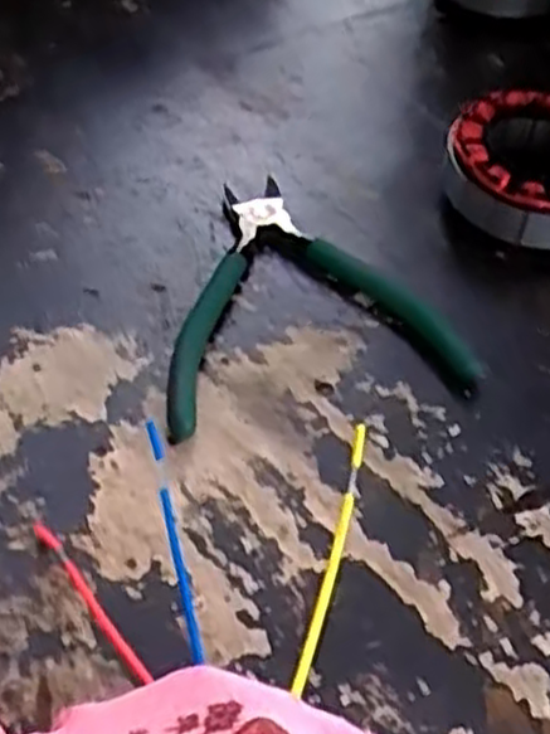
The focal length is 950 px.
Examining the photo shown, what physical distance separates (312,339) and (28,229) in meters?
0.14

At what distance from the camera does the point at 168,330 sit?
0.41 m

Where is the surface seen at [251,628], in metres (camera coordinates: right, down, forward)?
(-0.008, 0.088, 0.331)

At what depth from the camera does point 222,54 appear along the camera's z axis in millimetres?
539

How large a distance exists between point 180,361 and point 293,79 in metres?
0.22

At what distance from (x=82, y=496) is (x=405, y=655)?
13.0 cm

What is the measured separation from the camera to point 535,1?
1.822 feet

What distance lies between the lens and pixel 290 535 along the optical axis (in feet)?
1.16

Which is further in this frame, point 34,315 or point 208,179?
point 208,179

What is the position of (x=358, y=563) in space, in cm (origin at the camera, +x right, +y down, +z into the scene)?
(3.0, 7.0, 34.8)

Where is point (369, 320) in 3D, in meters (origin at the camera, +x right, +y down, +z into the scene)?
(0.042, -0.021, 0.421)

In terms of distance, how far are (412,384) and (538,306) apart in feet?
0.26

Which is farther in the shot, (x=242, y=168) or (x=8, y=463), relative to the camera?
(x=242, y=168)

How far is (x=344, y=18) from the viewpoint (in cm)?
56.1

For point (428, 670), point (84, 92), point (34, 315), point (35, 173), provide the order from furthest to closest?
point (84, 92) > point (35, 173) > point (34, 315) > point (428, 670)

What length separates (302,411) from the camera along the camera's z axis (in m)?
0.39

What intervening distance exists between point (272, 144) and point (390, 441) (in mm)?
192

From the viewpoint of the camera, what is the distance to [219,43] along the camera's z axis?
0.55m

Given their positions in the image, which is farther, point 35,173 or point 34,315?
point 35,173

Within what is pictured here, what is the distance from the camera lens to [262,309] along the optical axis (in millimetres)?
422

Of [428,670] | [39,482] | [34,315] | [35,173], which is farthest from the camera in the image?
[35,173]

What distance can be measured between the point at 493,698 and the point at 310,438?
0.383ft

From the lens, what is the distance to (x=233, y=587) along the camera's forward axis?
1.116 ft
